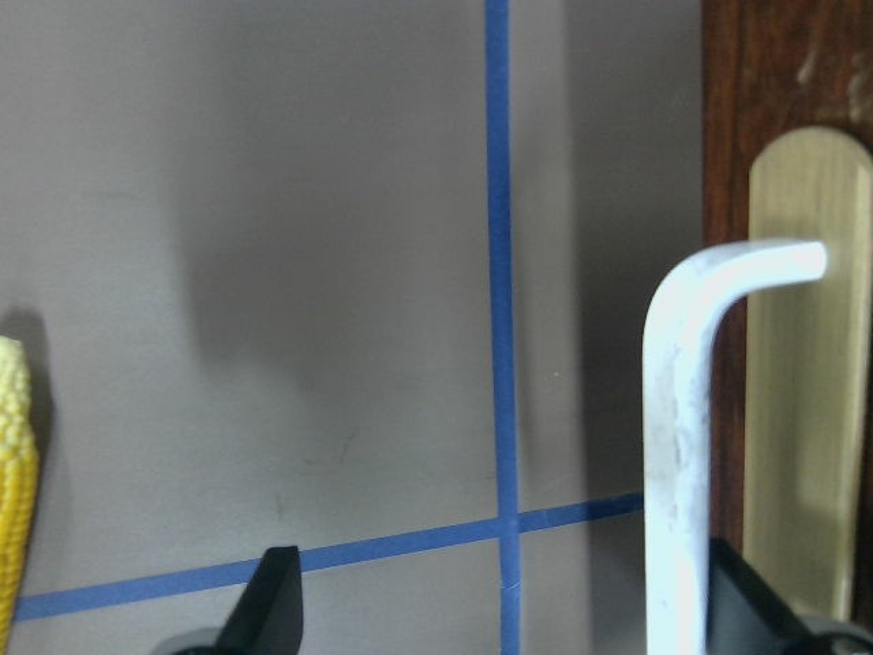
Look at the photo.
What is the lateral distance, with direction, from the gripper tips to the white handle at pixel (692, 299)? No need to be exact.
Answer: Right by 4 cm.
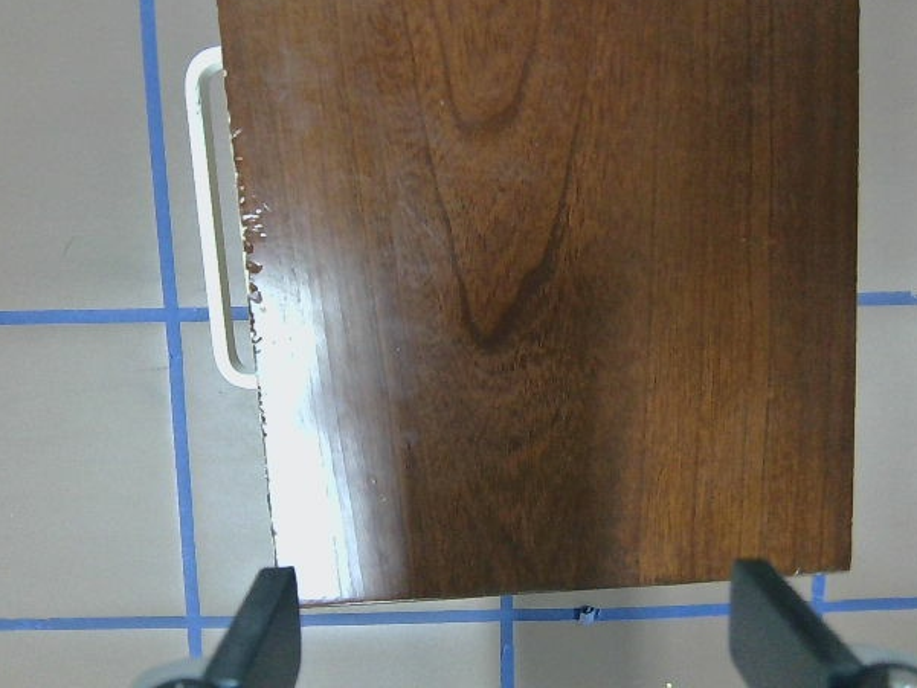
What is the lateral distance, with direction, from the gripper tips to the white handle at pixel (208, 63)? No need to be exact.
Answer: Left by 13 cm.
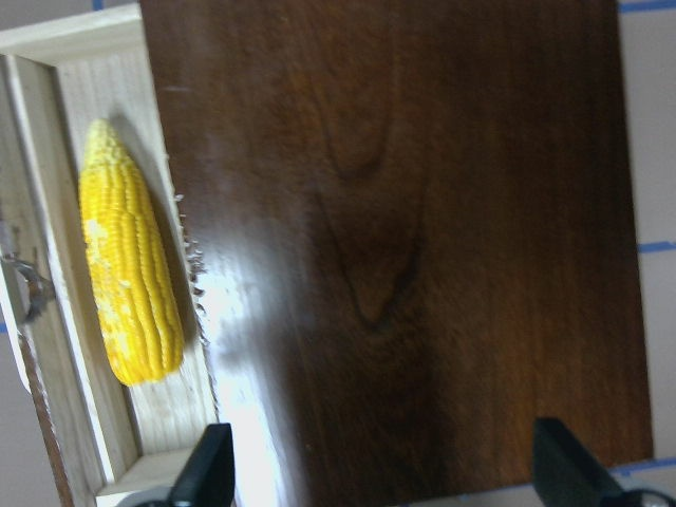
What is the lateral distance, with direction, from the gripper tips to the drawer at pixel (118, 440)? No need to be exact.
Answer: Left by 18 cm.
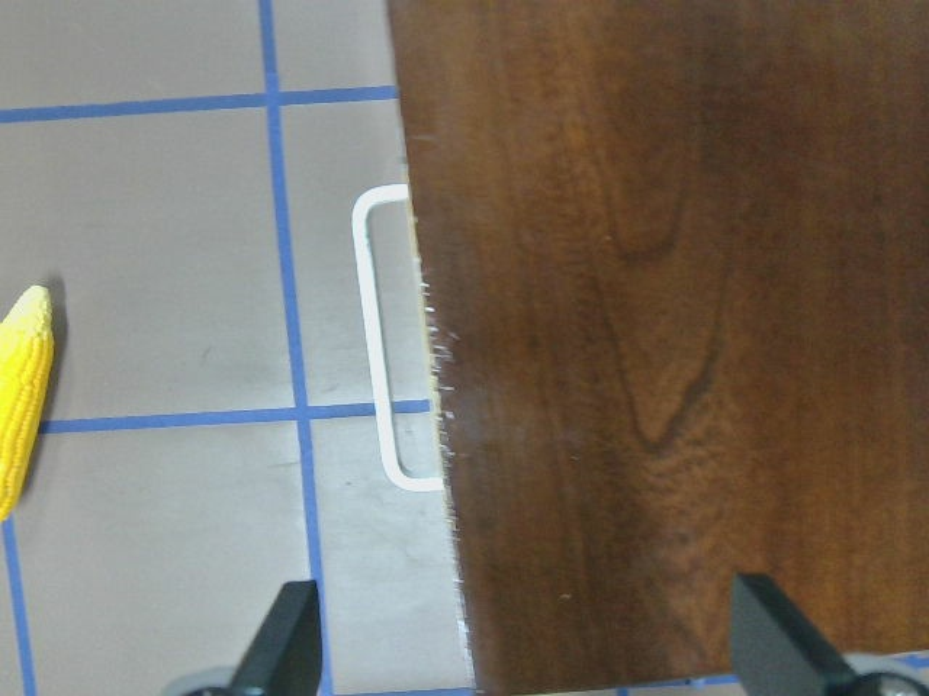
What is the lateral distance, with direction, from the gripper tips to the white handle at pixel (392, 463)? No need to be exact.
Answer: Left by 8 cm.
